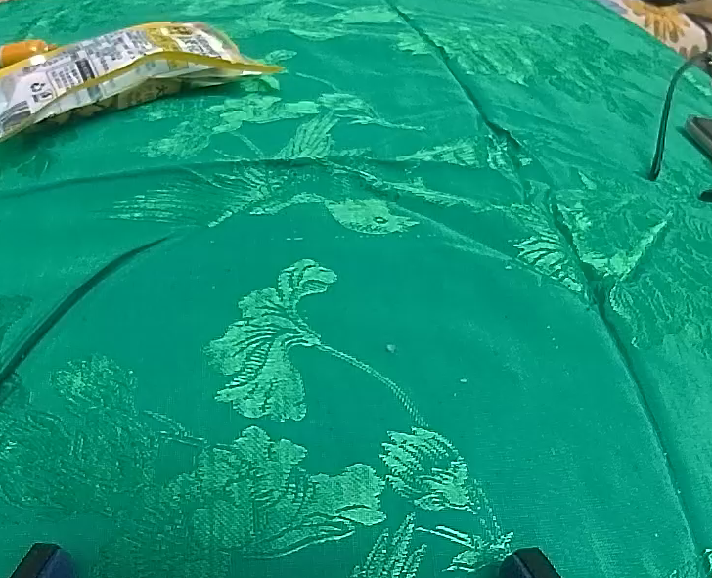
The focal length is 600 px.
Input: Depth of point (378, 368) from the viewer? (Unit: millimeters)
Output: 153 mm
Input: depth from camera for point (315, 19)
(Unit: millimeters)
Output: 363 mm
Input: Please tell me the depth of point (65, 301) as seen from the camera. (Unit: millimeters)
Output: 162 mm
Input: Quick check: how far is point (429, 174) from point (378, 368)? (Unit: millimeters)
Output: 98 mm
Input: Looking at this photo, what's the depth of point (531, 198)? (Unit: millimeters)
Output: 221 mm
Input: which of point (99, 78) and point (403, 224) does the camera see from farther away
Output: point (99, 78)
